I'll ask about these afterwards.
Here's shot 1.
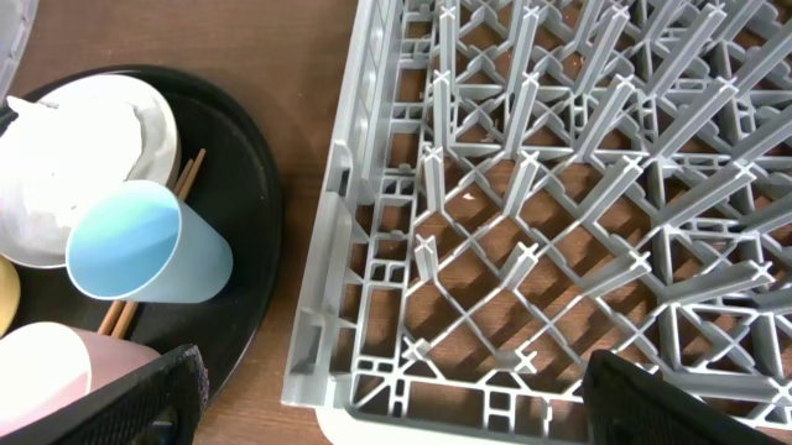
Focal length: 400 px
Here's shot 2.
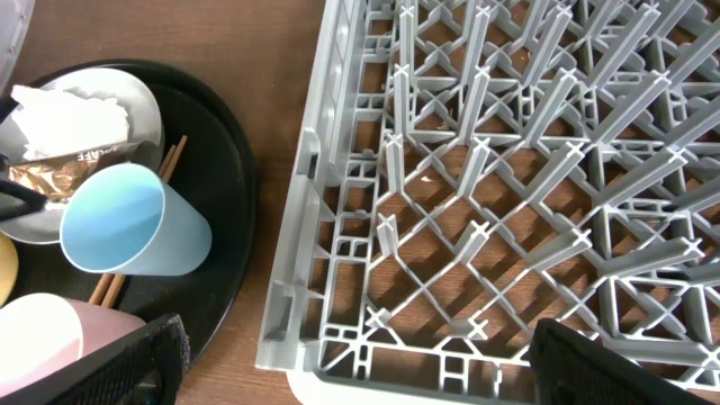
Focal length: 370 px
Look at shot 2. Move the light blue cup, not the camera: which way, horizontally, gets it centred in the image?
right
